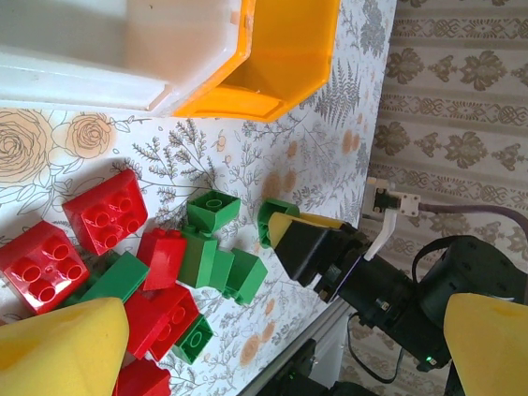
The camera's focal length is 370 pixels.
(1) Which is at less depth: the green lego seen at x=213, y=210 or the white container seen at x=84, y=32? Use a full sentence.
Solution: When the green lego seen at x=213, y=210 and the white container seen at x=84, y=32 are compared by distance to the camera, the closer is the white container.
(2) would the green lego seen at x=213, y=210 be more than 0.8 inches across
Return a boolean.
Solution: True
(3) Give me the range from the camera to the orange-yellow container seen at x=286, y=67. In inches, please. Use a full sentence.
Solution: In this image, the depth of the orange-yellow container seen at x=286, y=67 is roughly 11.7 inches.
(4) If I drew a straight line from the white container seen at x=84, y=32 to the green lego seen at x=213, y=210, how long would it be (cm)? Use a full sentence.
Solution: The direct distance between the white container seen at x=84, y=32 and the green lego seen at x=213, y=210 works out to 15.3 centimetres.
